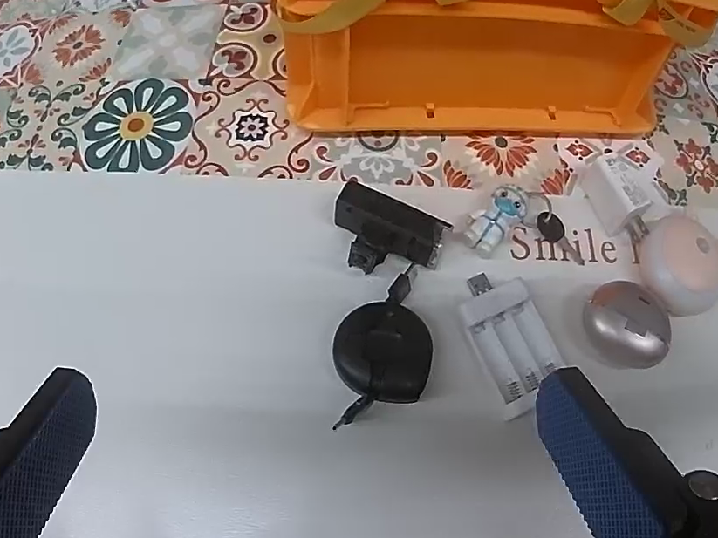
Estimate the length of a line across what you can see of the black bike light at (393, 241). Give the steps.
Real size ≈ 6.8 cm
Edges: (333, 213), (434, 260)
Size in the image = √((434 − 333)² + (260 − 213)²) = 111 px
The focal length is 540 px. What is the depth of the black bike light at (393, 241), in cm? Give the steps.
Distance from the camera = focal length × real size ÷ size in the image = 540 × 6.8 ÷ 111 = 33.1 cm
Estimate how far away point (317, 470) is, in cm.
27.2
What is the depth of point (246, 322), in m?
0.32
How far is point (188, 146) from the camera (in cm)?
38.3
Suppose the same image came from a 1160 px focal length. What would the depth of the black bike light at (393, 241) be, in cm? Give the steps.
Distance from the camera = focal length × real size ÷ size in the image = 1160 × 6.8 ÷ 111 = 71.1 cm
